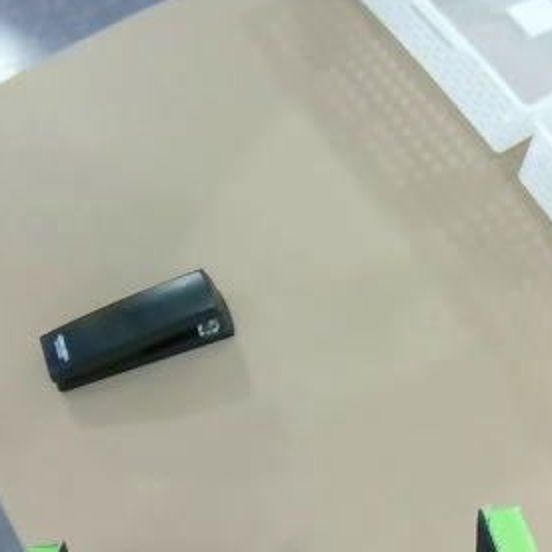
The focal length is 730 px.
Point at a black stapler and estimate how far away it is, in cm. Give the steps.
Pixel: (181, 317)
Endpoints: (46, 359), (223, 300)
Span in the image = sqrt((223 - 46)^2 + (359 - 300)^2) = 187 px
Actual span ≈ 11.4 cm
Depth = focal length * actual span / span in the image = 730 * 11.4 / 187 = 44.5 cm
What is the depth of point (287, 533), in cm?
43.3
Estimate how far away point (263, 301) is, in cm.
47.9
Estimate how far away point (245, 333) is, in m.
0.47
